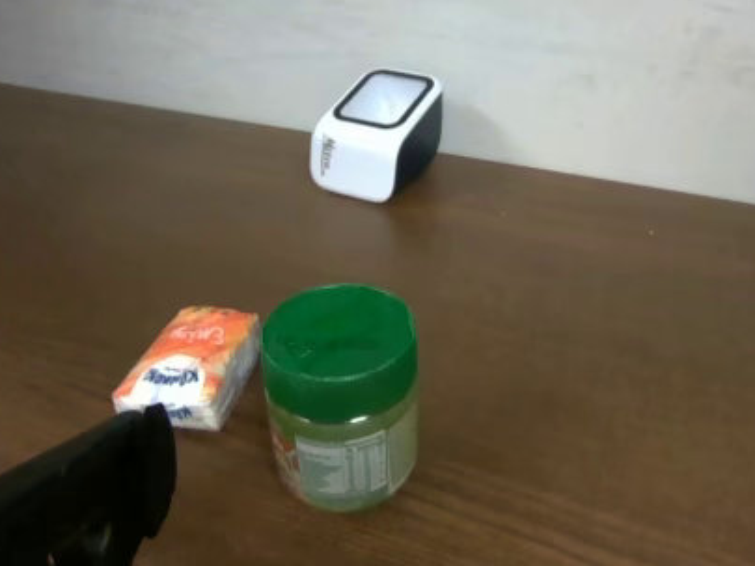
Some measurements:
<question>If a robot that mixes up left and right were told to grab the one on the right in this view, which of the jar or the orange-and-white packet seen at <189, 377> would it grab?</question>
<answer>the orange-and-white packet</answer>
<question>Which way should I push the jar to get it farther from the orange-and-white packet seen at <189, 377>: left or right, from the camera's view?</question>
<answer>right</answer>
